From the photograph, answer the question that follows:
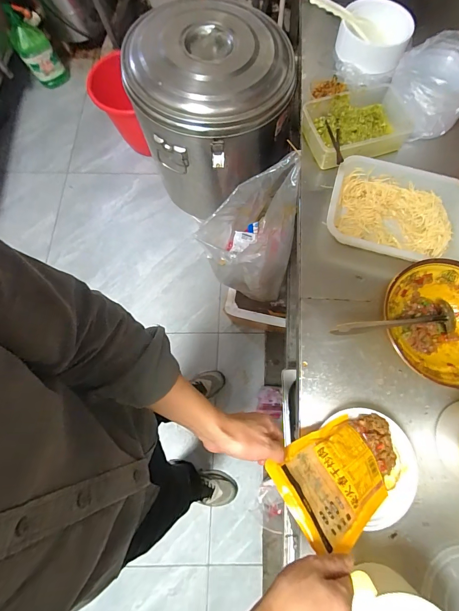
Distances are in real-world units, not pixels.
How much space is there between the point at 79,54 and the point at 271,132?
1.840 metres

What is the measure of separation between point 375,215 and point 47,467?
0.673 meters

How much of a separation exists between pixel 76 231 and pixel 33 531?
4.959 ft

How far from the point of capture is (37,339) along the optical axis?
294 millimetres

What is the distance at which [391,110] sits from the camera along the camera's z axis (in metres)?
0.670

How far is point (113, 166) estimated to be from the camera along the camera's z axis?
65.10 inches

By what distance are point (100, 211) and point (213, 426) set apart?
4.790 ft

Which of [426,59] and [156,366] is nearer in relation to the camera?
[156,366]

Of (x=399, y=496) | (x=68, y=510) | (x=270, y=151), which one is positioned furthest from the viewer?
(x=270, y=151)

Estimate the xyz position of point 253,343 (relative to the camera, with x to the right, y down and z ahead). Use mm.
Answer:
(114, 149, 1379)

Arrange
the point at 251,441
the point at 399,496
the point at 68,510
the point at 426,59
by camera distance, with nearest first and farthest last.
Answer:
1. the point at 68,510
2. the point at 251,441
3. the point at 399,496
4. the point at 426,59

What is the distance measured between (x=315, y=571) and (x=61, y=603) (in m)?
0.255

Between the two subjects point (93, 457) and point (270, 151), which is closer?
point (93, 457)

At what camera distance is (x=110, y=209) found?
160.5 centimetres

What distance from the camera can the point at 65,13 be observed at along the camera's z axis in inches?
65.84

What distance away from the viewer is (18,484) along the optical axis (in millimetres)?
265

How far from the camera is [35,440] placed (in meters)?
0.284

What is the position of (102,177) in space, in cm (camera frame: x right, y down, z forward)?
(-64.1, -67.8, 165.2)

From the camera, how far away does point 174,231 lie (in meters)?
1.531

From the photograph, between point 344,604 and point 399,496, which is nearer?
point 344,604

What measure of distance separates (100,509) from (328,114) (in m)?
0.836

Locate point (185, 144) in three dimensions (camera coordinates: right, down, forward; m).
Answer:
(-0.104, -0.401, 0.749)

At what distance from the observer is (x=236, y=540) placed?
1.256m
